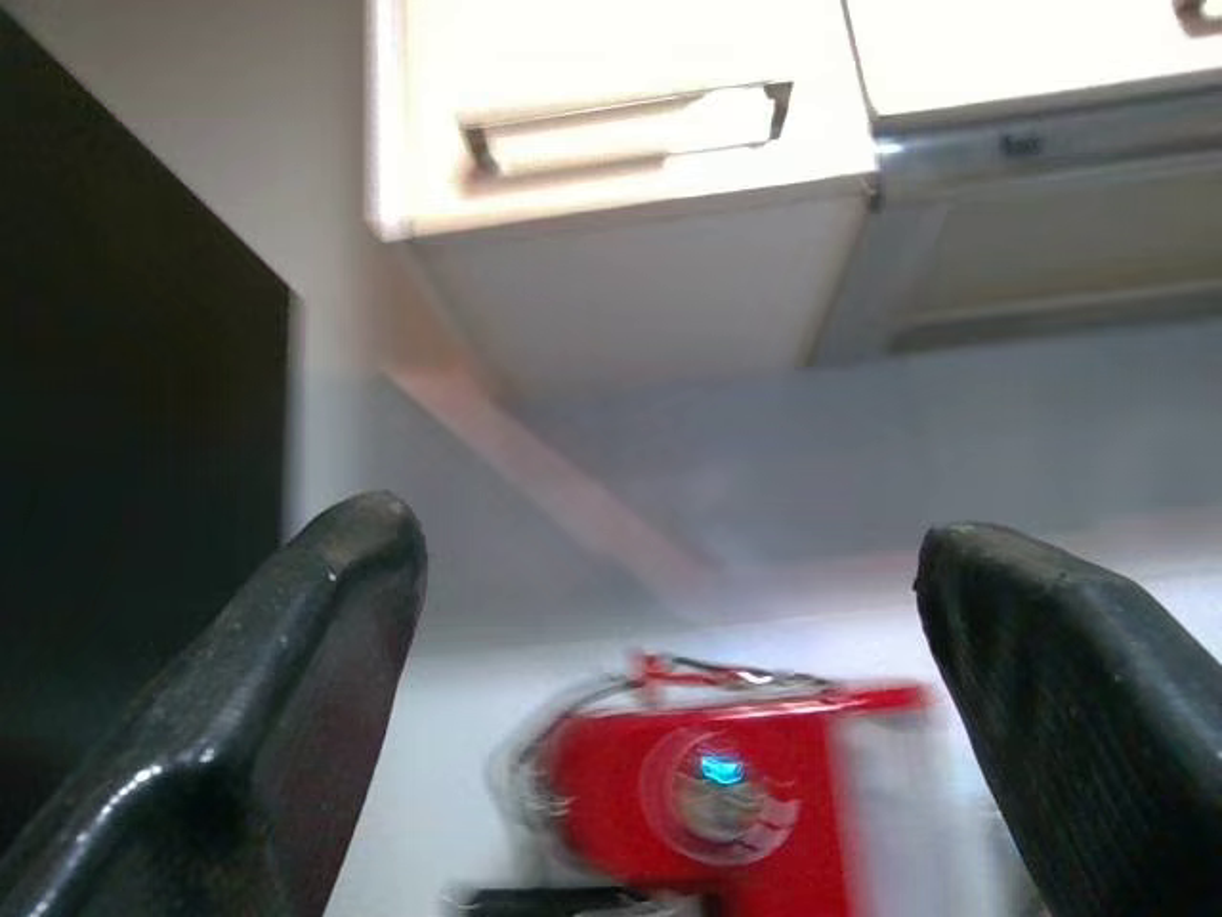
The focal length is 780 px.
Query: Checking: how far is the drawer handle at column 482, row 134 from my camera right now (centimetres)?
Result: It's 48.9 cm away.
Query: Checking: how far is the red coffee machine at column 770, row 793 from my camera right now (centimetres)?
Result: It's 45.9 cm away.
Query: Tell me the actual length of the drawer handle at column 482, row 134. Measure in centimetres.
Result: About 20.2 cm, I think.
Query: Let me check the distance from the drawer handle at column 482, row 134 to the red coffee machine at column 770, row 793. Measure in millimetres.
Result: Close to 441 mm.
